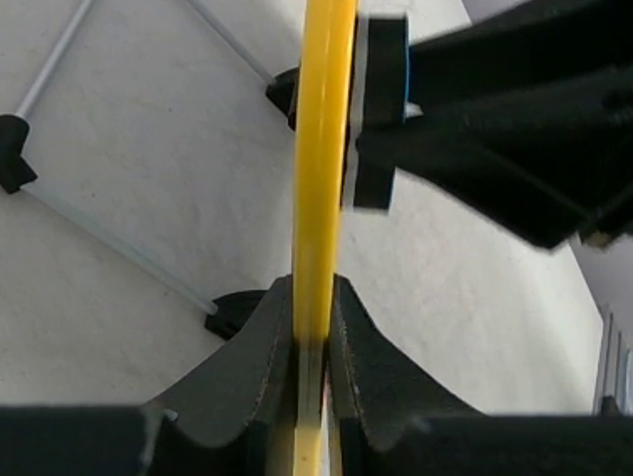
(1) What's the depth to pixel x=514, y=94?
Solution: Approx. 201 mm
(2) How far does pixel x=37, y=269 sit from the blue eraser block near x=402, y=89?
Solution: Approx. 131 mm
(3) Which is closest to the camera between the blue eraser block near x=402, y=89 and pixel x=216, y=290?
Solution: The blue eraser block near x=402, y=89
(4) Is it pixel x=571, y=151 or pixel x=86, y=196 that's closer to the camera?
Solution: Pixel x=571, y=151
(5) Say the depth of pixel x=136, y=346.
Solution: Approx. 237 mm
